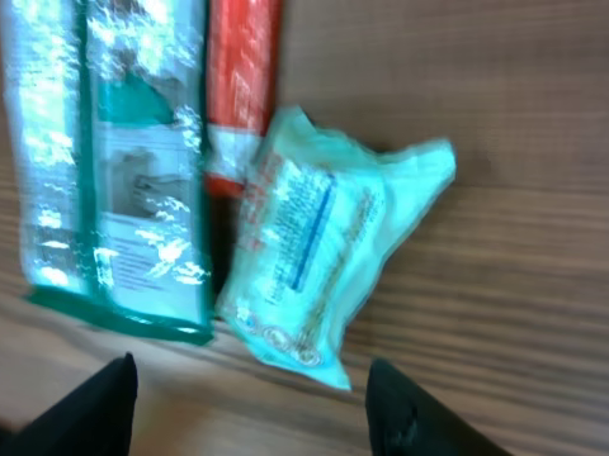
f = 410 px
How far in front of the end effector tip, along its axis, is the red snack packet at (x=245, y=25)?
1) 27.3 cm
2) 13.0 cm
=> 2
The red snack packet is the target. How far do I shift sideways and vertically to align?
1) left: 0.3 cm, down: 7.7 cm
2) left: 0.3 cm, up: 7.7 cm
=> 2
